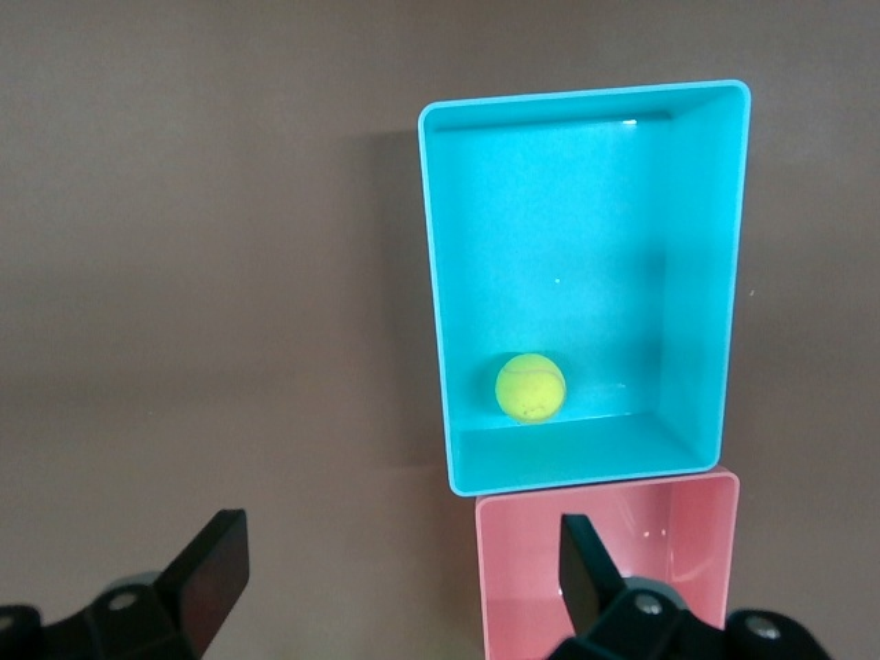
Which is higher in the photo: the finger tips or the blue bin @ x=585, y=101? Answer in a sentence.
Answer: In the photo, the blue bin @ x=585, y=101 appears higher than the finger tips.
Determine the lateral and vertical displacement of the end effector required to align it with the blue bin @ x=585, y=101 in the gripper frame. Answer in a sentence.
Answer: Aligning the claw with the blue bin @ x=585, y=101 in gripper coordinates takes 4.7 inches to the right and 8.0 inches up.
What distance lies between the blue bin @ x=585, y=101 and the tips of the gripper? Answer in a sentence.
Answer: The separation between the fingertips and the blue bin @ x=585, y=101 measures 13.7 inches.
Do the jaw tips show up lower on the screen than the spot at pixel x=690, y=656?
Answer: No.
